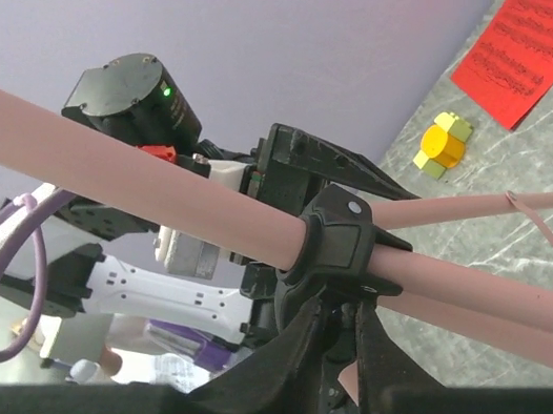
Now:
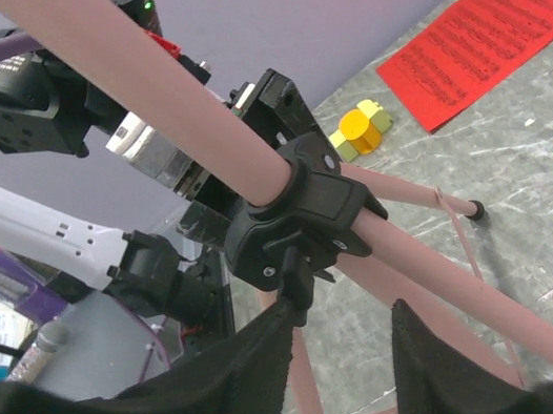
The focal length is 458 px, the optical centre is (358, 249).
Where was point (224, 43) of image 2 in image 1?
[304, 98]
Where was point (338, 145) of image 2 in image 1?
[422, 165]
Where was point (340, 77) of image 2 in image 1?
[419, 94]
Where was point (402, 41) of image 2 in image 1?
[470, 41]
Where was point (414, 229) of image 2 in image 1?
[509, 237]
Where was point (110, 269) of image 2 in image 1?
[242, 326]
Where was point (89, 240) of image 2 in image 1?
[221, 303]
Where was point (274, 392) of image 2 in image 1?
on the gripper
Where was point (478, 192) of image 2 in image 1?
out of view
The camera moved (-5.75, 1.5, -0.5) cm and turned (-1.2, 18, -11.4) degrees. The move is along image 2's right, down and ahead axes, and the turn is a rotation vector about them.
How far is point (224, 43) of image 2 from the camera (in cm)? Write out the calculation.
Match in image 1: (304, 98)
Lens distortion: small
With the camera's turn undone = (304, 98) rotated by (1.2, -18, 11.4) degrees = (184, 51)
Parallax in x = 184 - 224 = -40 px
Pixels from centre = 184 - 358 = -174 px
Depth = (focal length * move right - pixels from centre * move ahead) / parallax = (458 * (-5.75) - (-174) * (-0.5)) / (-40) = (-2633.5 - 87) / (-40) = -2720.5 / (-40) = 68.0 cm
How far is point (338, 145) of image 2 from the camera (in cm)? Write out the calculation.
Match in image 1: (422, 165)
Lens distortion: small
With the camera's turn undone = (422, 165) rotated by (1.2, -18, 11.4) degrees = (294, 155)
Parallax in x = 294 - 338 = -44 px
Pixels from centre = 294 - 358 = -64 px
Depth = (focal length * move right - pixels from centre * move ahead) / parallax = (458 * (-5.75) - (-64) * (-0.5)) / (-44) = (-2633.5 - 32) / (-44) = -2665.5 / (-44) = 60.6 cm
